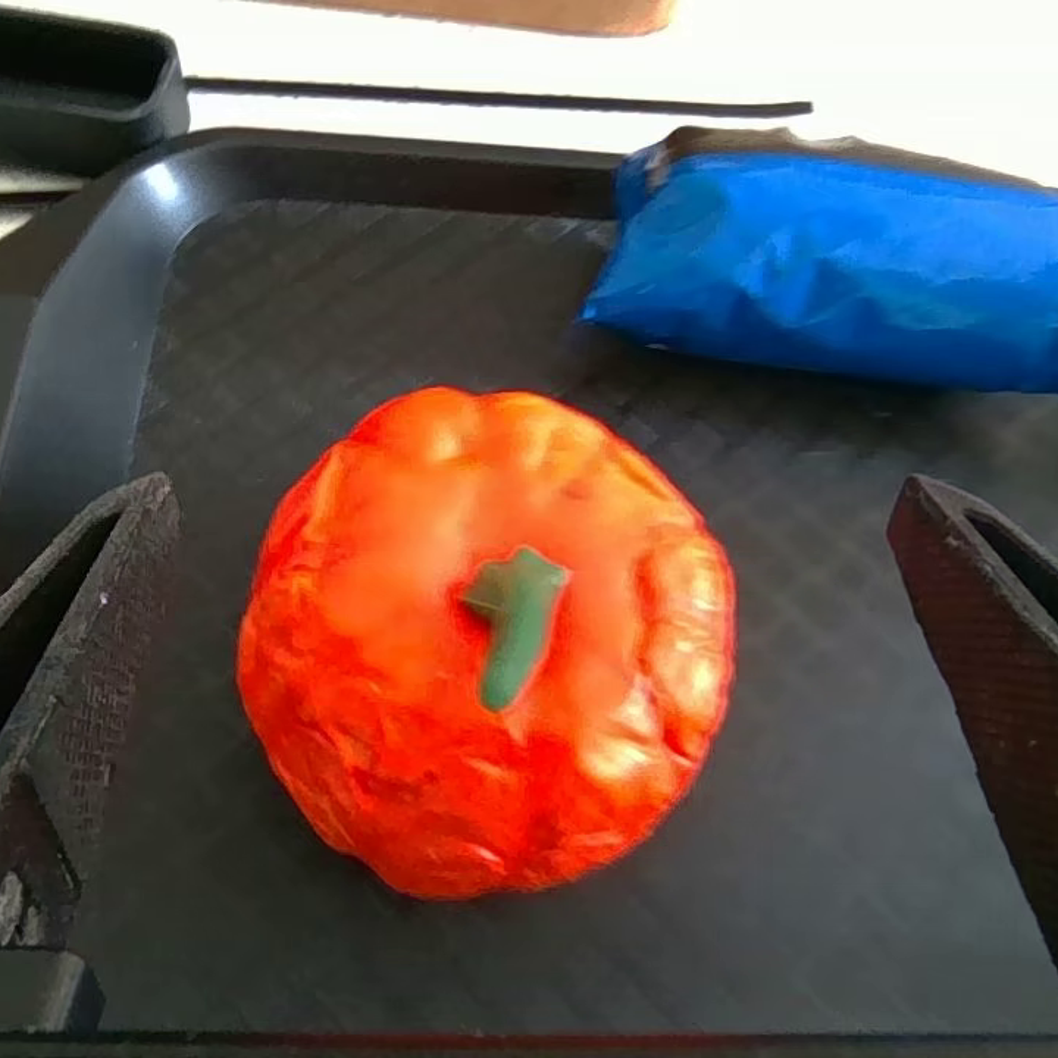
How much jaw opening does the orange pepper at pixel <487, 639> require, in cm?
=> 7.4 cm
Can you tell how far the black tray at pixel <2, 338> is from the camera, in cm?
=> 18.4 cm
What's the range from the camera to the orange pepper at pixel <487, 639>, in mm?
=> 129 mm
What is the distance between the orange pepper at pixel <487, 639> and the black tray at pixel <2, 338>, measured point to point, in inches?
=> 4.8 in
